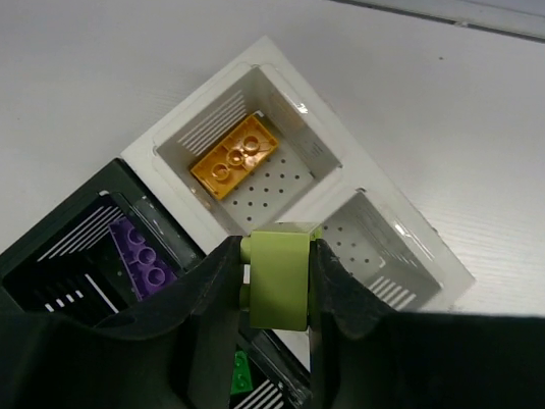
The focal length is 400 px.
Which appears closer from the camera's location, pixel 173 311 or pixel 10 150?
pixel 173 311

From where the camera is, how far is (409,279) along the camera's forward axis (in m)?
0.263

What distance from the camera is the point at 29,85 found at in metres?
0.350

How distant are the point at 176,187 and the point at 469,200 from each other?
265mm

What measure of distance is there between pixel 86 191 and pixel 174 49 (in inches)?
7.21

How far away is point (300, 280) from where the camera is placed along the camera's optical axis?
125 mm

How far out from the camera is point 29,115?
34.9cm

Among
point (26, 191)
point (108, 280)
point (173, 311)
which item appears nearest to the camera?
point (173, 311)

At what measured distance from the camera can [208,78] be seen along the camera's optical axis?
0.350 meters

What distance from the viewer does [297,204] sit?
8.73 inches

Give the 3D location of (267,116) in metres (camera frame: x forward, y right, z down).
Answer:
(0.319, -0.004, -0.070)

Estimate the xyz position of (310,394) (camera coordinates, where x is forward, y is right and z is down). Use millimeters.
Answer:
(221, 21, 106)

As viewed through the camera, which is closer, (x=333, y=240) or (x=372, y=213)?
(x=372, y=213)

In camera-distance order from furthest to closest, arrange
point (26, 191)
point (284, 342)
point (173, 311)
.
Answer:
point (26, 191), point (284, 342), point (173, 311)

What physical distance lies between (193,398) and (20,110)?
14.28 inches

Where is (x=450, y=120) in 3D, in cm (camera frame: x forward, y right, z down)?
(35.2, 16.1, -7.6)

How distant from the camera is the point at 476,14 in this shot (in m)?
0.360

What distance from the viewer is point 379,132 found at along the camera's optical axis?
352 mm

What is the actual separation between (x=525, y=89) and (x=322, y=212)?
26.6 centimetres

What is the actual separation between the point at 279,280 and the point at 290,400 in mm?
128

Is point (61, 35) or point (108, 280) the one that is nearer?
point (108, 280)

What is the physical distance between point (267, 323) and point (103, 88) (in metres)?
0.300

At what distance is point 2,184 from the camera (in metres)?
0.348
